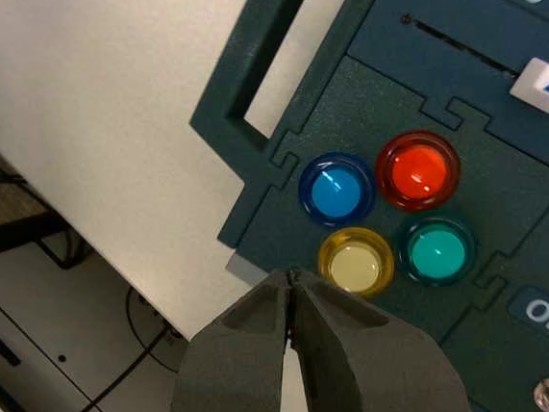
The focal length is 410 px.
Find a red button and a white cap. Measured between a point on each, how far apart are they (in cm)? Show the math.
Red button: pixel (419, 169), depth ~ 15.9 cm
White cap: pixel (548, 86), depth ~ 13.6 cm
Offset across the image ~ 4.4 cm
Depth offset = 15.9 - 13.6 = 2.3 cm
Total distance = sqrt(offset across the image**2 + depth offset**2) = sqrt(4.4**2 + 2.3**2) = 5.0 cm
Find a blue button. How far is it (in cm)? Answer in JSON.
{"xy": [336, 190], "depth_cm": 16.9}
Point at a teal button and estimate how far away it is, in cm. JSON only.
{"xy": [437, 251], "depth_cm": 16.2}
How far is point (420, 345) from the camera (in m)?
0.080
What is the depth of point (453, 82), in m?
0.156
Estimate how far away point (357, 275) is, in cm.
17.3
